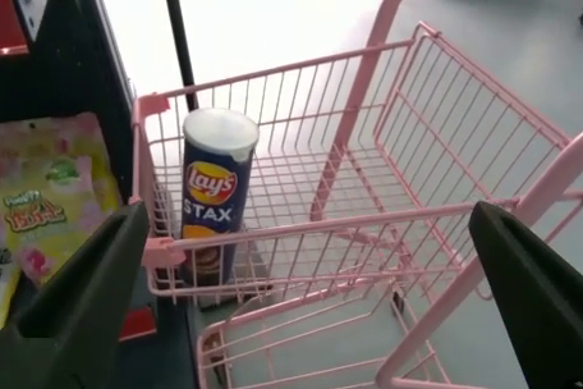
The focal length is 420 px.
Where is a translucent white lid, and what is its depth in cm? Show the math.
Position in the image: (220, 129)
Endpoints: (185, 118), (255, 143)
Apparent size = √((255 - 185)² + (143 - 118)²) = 74 px
Actual size ≈ 6.9 cm
Distance from the camera = focal length · actual size / apparent size = 420 · 6.9 / 74 = 39.2 cm
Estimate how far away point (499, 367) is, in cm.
108.9
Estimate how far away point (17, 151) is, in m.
0.578
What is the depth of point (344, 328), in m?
1.125
